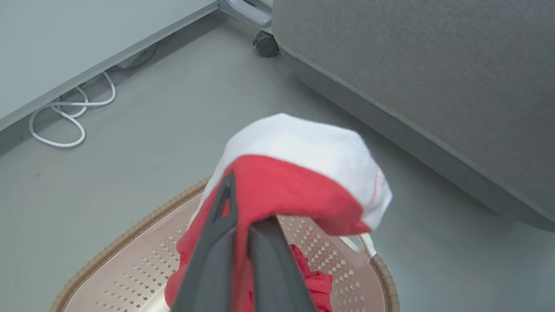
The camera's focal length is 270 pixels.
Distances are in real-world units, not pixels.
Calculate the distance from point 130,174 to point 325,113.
Roughly 39.9 centimetres.
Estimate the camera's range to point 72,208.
Roughly 42.4 centimetres.
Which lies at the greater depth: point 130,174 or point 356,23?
Point 130,174.
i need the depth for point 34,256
Roughly 37.6 centimetres.
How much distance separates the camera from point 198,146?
Roughly 50.8 centimetres.
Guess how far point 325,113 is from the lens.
Roughly 56.7 centimetres.
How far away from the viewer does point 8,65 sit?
Roughly 39.3 centimetres.
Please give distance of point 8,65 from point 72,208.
Roughly 26.2 centimetres.
